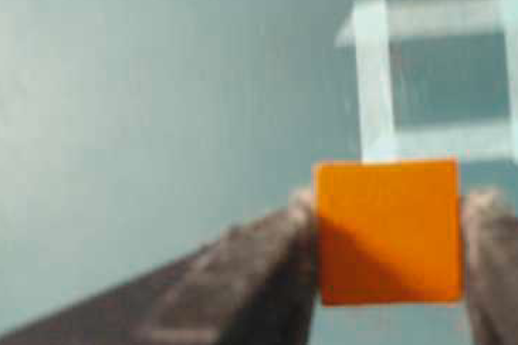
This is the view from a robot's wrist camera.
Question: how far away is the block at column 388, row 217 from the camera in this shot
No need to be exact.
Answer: About 0.15 metres.

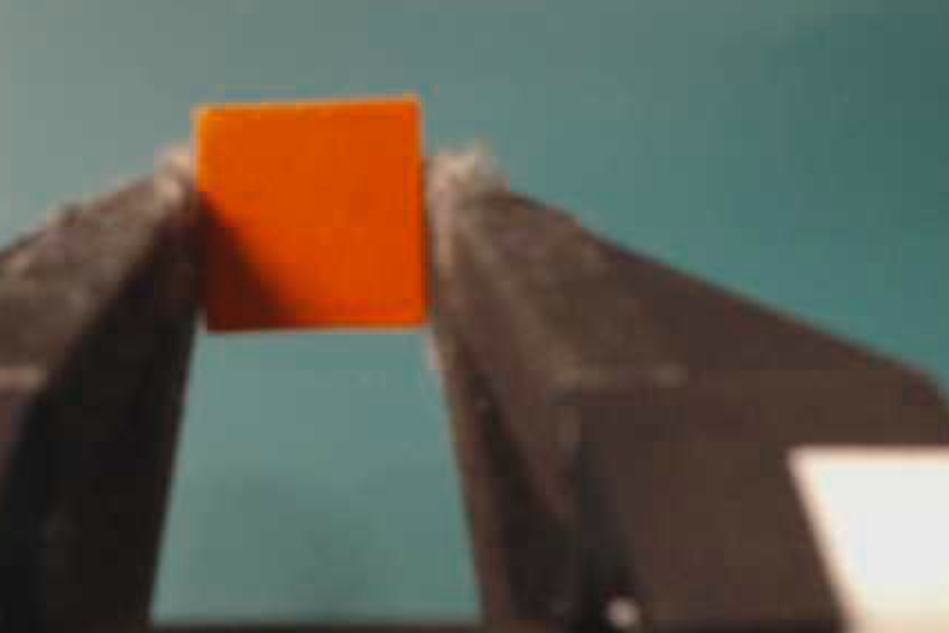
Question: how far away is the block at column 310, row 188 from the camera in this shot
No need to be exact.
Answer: About 0.15 metres.

